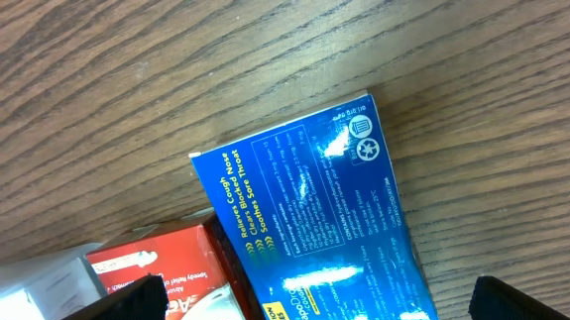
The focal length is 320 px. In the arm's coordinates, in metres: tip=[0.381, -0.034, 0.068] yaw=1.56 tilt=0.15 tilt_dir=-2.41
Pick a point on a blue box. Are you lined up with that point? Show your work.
Blue box: pixel (317, 223)
Going straight down, the gripper lands at: (325, 227)
Error right in the picture ~ -0.004 m
Error up in the picture ~ 0.002 m
Picture right, in the arm's axes = (cos(yaw), sin(yaw)) = (cos(1.56), sin(1.56)) = (0.011, 1.000)
Picture up, in the arm's axes = (-sin(yaw), cos(yaw)) = (-1.000, 0.011)
Move = error right * picture right + error up * picture up = -0.004 * (0.011, 1.000) + 0.002 * (-1.000, 0.011) = (-0.002, -0.004) m
Goal = tip + move = (0.381, -0.034) + (-0.002, -0.004) = (0.379, -0.038) m
Length of the move = sqrt((-0.002)**2 + (-0.004)**2) = 0.004 m
Lined up (within 0.02 m)? 0.004 < 0.02, so yes
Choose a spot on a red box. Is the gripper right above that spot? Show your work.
Red box: pixel (183, 296)
Going straight down, the gripper lands at: (325, 227)
Error right in the picture ~ -0.071 m
Error up in the picture ~ -0.044 m
Picture right, in the arm's axes = (cos(yaw), sin(yaw)) = (cos(1.56), sin(1.56)) = (0.011, 1.000)
Picture up, in the arm's axes = (-sin(yaw), cos(yaw)) = (-1.000, 0.011)
Move = error right * picture right + error up * picture up = -0.071 * (0.011, 1.000) + (-0.044) * (-1.000, 0.011) = (0.043, -0.071) m
Goal = tip + move = (0.381, -0.034) + (0.043, -0.071) = (0.424, -0.105) m
Length of the move = sqrt(0.043**2 + (-0.071)**2) = 0.083 m
Lined up (within 0.02 m)? 0.083 >= 0.02, so no
